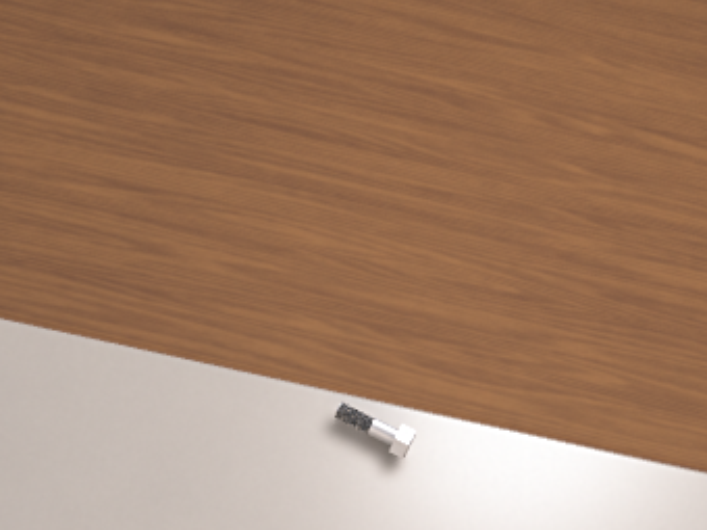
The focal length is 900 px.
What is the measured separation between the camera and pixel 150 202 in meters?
1.277

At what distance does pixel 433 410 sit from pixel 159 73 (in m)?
0.707

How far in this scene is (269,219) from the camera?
129.1cm

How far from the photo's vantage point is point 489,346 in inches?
47.58

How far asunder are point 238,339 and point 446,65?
0.675 metres

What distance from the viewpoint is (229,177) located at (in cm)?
133.0

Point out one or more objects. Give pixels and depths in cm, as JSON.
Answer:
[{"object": "bolt", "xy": [379, 429], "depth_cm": 27.8}]

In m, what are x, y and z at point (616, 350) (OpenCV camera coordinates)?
(0.365, 0.119, 1.237)

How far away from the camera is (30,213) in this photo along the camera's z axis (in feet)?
4.046

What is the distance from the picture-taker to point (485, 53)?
63.26 inches

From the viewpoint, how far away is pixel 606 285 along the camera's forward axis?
51.52 inches

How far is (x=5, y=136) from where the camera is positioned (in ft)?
4.311

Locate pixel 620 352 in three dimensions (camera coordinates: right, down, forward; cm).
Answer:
(37.0, 12.2, 123.5)
